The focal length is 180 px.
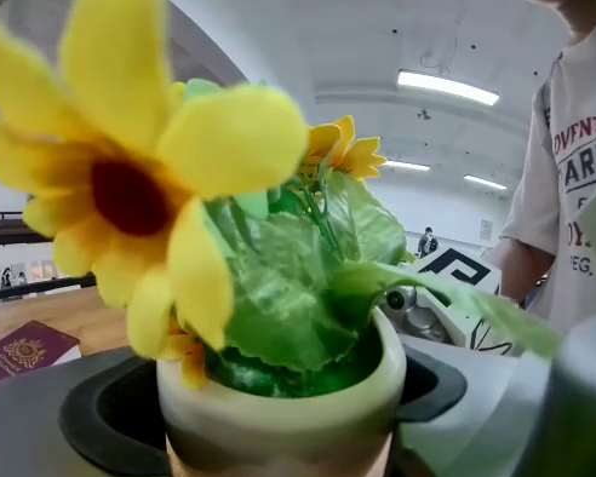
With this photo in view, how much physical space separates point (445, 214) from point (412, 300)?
4788mm

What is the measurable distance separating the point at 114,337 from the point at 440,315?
0.54 metres

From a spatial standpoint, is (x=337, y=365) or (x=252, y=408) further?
(x=337, y=365)

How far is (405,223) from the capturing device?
4.35m

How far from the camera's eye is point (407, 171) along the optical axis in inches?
162.36

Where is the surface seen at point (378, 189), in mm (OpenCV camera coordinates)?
(2163, -1320, 4724)

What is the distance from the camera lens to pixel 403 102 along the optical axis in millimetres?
2441

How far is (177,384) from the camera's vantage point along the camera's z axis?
4.4 cm

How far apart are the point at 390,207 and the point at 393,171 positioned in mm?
929

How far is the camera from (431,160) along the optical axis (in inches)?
138.87

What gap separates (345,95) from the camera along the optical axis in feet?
8.63

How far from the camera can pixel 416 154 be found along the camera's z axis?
11.853 ft

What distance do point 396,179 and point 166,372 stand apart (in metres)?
5.24

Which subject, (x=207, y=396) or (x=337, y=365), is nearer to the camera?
(x=207, y=396)

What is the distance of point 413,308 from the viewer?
141mm

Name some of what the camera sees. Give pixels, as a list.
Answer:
- pot (280, 425)

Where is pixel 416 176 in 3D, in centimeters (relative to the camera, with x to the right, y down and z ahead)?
(284.8, -151.2, 399.9)
